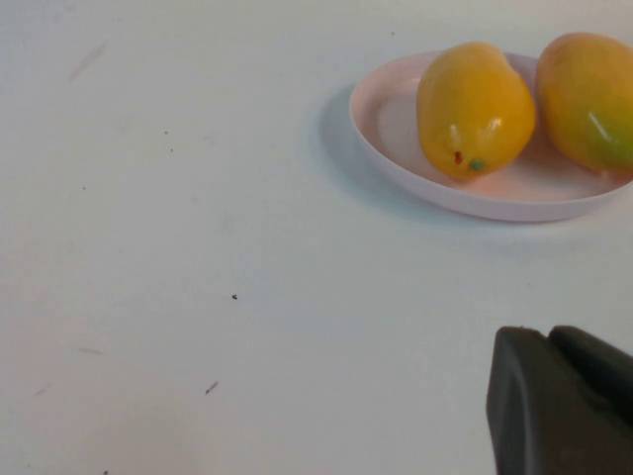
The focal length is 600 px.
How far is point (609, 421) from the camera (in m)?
0.079
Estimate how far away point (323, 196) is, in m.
0.342
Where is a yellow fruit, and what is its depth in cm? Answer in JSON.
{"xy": [476, 104], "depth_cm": 31.5}
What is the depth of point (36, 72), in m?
0.449
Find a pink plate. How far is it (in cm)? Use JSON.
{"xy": [544, 187], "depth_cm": 34.8}
